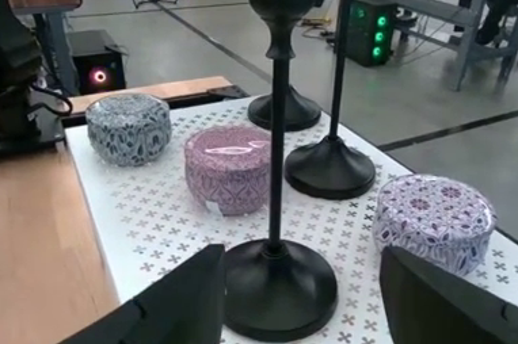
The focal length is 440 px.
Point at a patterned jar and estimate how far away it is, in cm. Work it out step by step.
Position in the image: (435, 220)
Edge pixels: (379, 202), (488, 238)
Size in the image = √((488 - 379)² + (238 - 202)²) = 115 px
True size ≈ 5.6 cm
Distance = focal length · true size / size in the image = 440 · 5.6 / 115 = 21.4 cm
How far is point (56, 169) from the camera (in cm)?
60.6
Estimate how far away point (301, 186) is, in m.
0.309
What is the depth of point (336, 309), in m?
0.223
